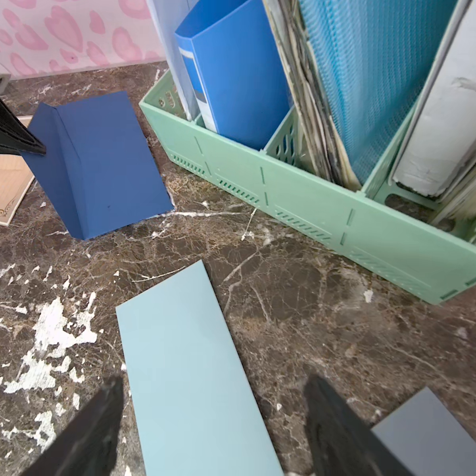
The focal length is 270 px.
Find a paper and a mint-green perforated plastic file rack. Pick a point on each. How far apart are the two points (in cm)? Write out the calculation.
Paper: pixel (204, 435), depth ≈ 22.9 cm
Mint-green perforated plastic file rack: pixel (434, 261), depth ≈ 18.2 cm
Offset in the image plane ≈ 21.4 cm
Depth offset = 22.9 - 18.2 = 4.7 cm
Straight-line distance = √(offset in the image plane² + depth offset²) = √(21.4² + 4.7²) = 21.9 cm
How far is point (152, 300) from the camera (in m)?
0.290
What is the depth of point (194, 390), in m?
0.245
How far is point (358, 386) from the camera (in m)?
0.216
